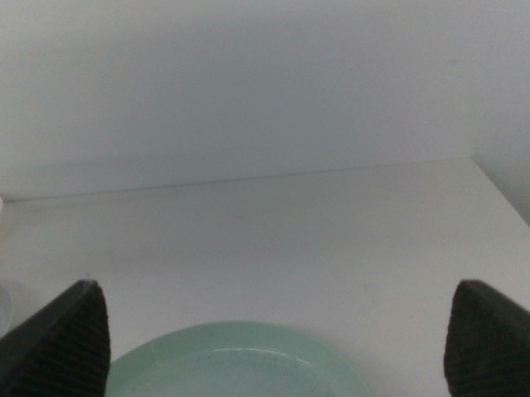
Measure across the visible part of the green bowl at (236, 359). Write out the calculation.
Real size ≈ 14.8 cm
Edge pixels: (118, 359), (344, 359)
Size in the image = 344 − 118 = 226 px
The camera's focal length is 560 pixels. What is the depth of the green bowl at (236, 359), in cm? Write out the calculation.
Depth = focal length × real size / size in the image = 560 × 14.8 / 226 = 36.7 cm
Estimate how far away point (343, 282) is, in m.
0.454
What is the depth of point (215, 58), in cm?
60.5
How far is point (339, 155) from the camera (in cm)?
64.8
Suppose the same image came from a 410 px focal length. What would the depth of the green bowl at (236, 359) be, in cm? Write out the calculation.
Depth = focal length × real size / size in the image = 410 × 14.8 / 226 = 26.8 cm
